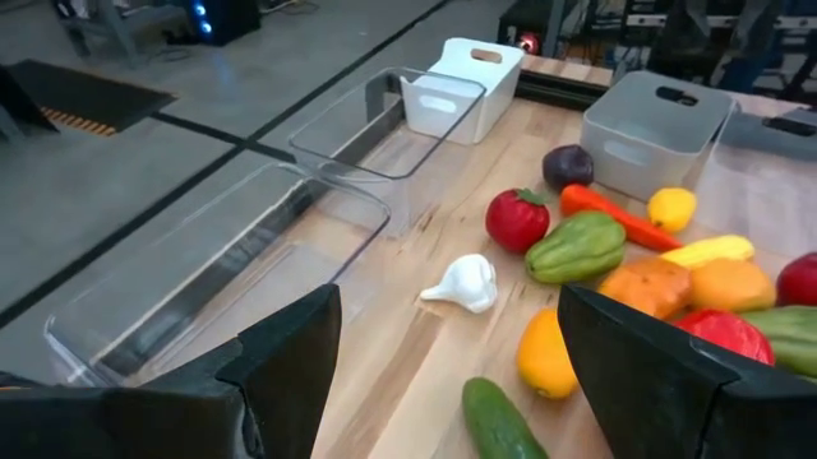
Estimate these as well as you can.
### Looking at the red tomato @ 517,216, how wide is it in mm? Leave out the unit.
66

### Which has the lower depth value, the red pepper @ 719,327 or the red tomato @ 517,216?
red pepper

### Find the distance between the white garlic @ 466,287 and the red tomato @ 517,216. (Unit: mm) Leave out the unit.
102

### Q: distance between the red fruit @ 798,274 and the red pepper @ 719,327 in mm? Leave out the unit.
132

